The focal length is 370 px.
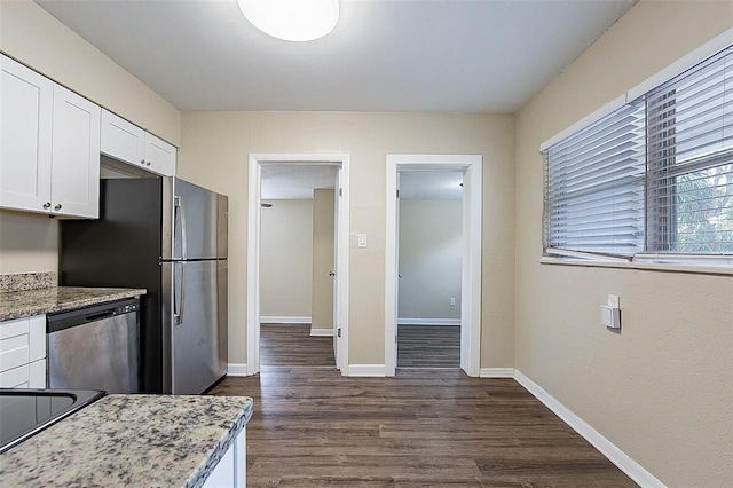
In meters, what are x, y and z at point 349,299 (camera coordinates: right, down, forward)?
(-0.15, 0.50, 3.32)

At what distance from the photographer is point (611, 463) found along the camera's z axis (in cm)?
197

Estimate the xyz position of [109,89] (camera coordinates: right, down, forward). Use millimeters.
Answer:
(-1701, -1019, 2432)

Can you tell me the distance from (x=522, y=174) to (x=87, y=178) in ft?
10.6

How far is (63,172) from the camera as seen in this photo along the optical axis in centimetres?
210

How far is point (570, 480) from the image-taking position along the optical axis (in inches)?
72.1

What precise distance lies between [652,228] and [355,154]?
226 centimetres

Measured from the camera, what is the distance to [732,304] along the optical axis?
137 centimetres

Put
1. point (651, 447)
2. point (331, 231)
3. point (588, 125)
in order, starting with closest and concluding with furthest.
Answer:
point (651, 447), point (588, 125), point (331, 231)

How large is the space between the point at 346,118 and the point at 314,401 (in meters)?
2.39

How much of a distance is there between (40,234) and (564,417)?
3553mm

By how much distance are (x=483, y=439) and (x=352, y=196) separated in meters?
2.13

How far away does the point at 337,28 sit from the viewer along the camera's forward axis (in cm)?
206

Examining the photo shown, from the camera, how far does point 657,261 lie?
1.75 metres

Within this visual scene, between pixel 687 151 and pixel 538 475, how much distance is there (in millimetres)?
1689

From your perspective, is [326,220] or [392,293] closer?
[392,293]

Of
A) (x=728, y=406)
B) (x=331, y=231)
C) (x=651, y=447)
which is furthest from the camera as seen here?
(x=331, y=231)

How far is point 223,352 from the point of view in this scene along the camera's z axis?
3.17 m

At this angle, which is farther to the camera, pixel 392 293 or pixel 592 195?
pixel 392 293

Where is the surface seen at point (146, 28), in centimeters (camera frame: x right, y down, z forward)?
(-126, -123, 210)

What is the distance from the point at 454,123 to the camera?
3324mm

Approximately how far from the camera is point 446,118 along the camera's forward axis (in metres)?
3.32

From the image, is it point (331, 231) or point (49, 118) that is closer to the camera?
point (49, 118)
